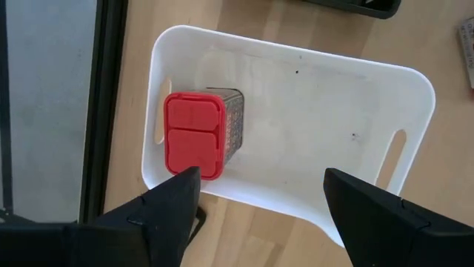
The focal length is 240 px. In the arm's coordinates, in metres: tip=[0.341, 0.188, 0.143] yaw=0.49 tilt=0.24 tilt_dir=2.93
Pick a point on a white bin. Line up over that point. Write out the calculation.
White bin: at (415, 88)
Going straight down, the gripper lands at: (275, 127)
Offset right in the picture ≈ 0.095 m
Offset up in the picture ≈ 0.040 m
Picture right, in the arm's axes = (cos(yaw), sin(yaw)) = (cos(0.49), sin(0.49)) = (0.882, 0.471)
Picture up, in the arm's axes = (-sin(yaw), cos(yaw)) = (-0.471, 0.882)
Move = offset right × picture right + offset up × picture up = 0.095 × (0.882, 0.471) + 0.040 × (-0.471, 0.882) = (0.065, 0.080) m
Goal = tip + move = (0.341, 0.188) + (0.065, 0.080) = (0.406, 0.268) m
Length of the move = √(0.065² + 0.080²) = 0.103 m
Lined up to begin with (within 0.02 m)? 0.103 ≥ 0.02, so no
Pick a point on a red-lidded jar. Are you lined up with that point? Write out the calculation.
Red-lidded jar: at (197, 133)
Going straight down, the gripper lands at: (275, 127)
Offset right in the picture ≈ -0.055 m
Offset up in the picture ≈ 0.008 m (measured in the arm's xy plane; from this camera angle, the point appears below the landing spot)
Picture right, in the arm's axes = (cos(yaw), sin(yaw)) = (cos(0.49), sin(0.49)) = (0.882, 0.471)
Picture up, in the arm's axes = (-sin(yaw), cos(yaw)) = (-0.471, 0.882)
Move = offset right × picture right + offset up × picture up = -0.055 × (0.882, 0.471) + 0.008 × (-0.471, 0.882) = (-0.052, -0.019) m
Goal = tip + move = (0.341, 0.188) + (-0.052, -0.019) = (0.289, 0.169) m
Length of the move = √((-0.052)² + (-0.019)²) = 0.055 m
Lined up (within 0.02 m)? 0.055 ≥ 0.02, so no
